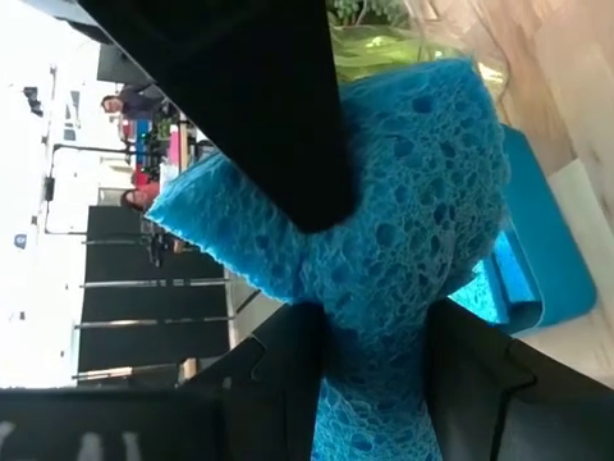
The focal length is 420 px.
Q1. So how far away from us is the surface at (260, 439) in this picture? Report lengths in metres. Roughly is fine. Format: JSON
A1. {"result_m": 0.05}

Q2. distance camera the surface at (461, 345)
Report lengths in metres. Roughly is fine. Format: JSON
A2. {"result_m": 0.07}

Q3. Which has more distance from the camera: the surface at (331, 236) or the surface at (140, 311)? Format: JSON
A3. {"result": "surface at (140, 311)"}

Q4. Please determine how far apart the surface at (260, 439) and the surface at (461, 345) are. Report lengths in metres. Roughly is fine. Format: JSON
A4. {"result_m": 0.04}

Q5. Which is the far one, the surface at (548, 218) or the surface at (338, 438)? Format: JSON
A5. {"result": "surface at (548, 218)"}

